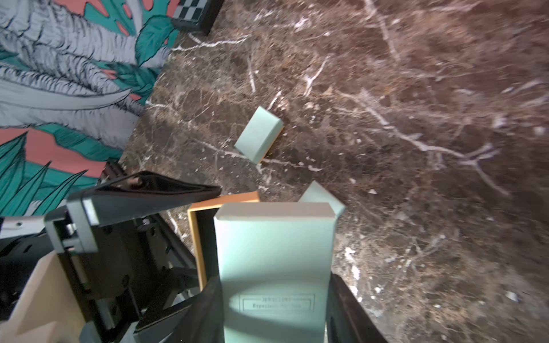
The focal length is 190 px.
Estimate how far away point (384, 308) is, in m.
0.229
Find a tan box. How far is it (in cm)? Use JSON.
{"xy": [203, 210], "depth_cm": 14.4}
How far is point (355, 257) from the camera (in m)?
0.252
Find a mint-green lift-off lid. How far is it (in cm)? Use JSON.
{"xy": [264, 127], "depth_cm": 32.3}
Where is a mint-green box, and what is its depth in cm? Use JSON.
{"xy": [275, 238], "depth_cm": 8.3}
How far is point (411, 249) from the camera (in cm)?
22.7
